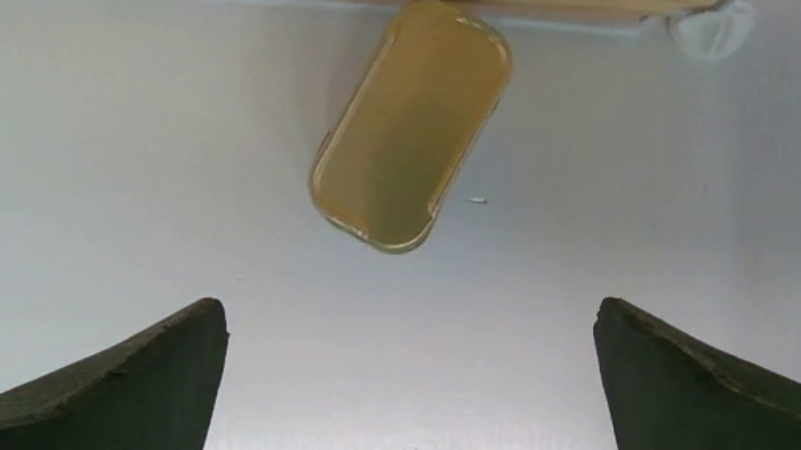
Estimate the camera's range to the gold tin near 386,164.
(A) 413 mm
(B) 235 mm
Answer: B
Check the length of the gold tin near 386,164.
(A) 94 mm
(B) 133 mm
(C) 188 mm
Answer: A
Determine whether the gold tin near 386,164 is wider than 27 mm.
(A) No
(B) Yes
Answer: B
